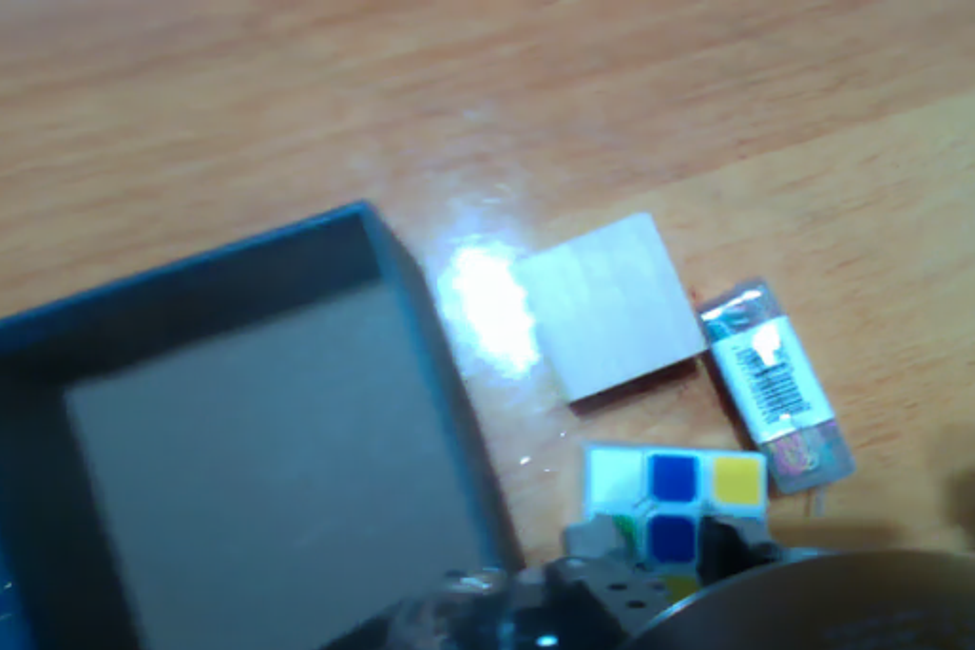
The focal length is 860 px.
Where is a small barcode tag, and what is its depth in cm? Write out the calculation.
Position in the image: (774, 411)
Endpoints: (737, 409), (814, 371)
Span in pixels = sqrt((814 - 737)**2 + (409 - 371)**2) = 86 px
True span ~ 3.3 cm
Distance = focal length * true span / span in pixels = 860 * 3.3 / 86 = 33.0 cm
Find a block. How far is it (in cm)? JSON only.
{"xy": [612, 310], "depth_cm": 34.5}
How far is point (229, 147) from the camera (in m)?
0.403
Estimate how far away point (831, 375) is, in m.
0.393
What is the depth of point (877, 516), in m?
0.392
